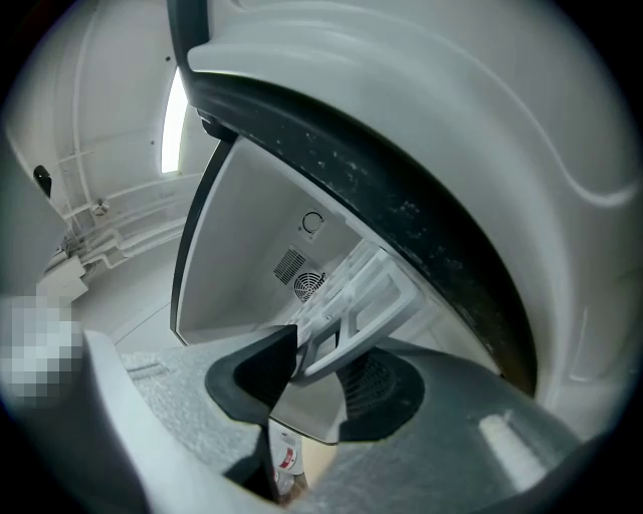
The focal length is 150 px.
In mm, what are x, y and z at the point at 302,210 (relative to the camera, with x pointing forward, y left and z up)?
(325, 37, 97)

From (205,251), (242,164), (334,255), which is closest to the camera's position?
(242,164)

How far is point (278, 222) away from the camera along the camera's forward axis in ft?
1.04

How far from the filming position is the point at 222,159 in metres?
0.13

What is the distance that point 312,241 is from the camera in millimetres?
335

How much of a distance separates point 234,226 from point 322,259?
0.20 meters

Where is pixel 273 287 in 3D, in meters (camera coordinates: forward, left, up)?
(0.388, 0.123, -0.089)

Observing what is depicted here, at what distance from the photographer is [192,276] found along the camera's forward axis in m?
0.20

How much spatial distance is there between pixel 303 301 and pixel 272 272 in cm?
10.9

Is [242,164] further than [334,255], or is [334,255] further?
[334,255]

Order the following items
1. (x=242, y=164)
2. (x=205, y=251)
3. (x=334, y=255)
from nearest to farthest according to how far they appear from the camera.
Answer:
(x=242, y=164) < (x=205, y=251) < (x=334, y=255)

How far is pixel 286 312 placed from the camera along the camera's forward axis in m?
0.39

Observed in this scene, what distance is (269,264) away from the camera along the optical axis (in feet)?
1.24

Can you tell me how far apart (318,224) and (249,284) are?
26.5cm

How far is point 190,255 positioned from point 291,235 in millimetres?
214

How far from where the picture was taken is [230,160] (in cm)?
12.6

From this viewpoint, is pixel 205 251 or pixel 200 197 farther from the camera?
pixel 205 251

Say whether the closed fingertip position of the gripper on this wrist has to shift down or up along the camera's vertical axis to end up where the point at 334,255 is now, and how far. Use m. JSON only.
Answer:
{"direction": "up", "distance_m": 0.050}

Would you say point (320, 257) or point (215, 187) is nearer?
point (215, 187)

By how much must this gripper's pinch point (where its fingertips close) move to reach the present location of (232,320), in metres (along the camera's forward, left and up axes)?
(0.254, 0.231, -0.128)

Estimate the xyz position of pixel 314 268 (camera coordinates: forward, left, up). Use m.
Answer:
(0.347, 0.012, -0.033)

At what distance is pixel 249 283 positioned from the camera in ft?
1.34

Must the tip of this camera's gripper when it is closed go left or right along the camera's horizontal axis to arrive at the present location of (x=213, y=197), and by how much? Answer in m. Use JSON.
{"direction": "left", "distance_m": 0.104}

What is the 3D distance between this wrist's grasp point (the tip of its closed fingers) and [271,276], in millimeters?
301

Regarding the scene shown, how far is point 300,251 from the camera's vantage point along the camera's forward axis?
348 millimetres

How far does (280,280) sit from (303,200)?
0.20 m

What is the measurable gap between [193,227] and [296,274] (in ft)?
0.81
